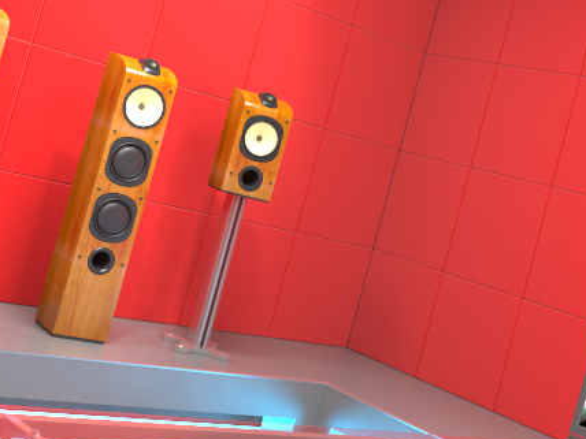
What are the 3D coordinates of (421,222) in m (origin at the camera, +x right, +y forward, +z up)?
(0.61, 5.77, -0.01)

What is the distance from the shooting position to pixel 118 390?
433cm

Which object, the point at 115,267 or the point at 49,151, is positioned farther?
the point at 49,151

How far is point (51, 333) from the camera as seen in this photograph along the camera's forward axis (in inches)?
177

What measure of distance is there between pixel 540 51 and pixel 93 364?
8.01 feet

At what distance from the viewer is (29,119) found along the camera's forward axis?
4781 millimetres

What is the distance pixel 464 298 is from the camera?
548 cm

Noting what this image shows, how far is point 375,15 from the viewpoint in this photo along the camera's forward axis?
5.71m

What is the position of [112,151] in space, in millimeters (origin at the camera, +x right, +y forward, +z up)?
(-643, 4439, 249)

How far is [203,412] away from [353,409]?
0.58 m

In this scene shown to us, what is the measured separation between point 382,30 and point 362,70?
221 millimetres

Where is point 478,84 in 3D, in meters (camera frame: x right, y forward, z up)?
(0.87, 5.63, 0.64)

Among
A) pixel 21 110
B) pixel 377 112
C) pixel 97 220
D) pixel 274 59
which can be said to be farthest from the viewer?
pixel 377 112

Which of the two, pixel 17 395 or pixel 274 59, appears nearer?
pixel 17 395

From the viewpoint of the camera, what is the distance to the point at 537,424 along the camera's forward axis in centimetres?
505

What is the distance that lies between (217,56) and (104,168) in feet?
3.29

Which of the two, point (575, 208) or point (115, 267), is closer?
point (115, 267)

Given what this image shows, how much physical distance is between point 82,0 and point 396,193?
1.89 metres

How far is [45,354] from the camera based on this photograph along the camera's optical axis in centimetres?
413

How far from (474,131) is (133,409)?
6.72 ft

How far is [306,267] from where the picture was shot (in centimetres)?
576

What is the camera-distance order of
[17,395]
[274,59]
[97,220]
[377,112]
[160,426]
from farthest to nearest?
1. [377,112]
2. [274,59]
3. [97,220]
4. [17,395]
5. [160,426]

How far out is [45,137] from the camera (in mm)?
4836
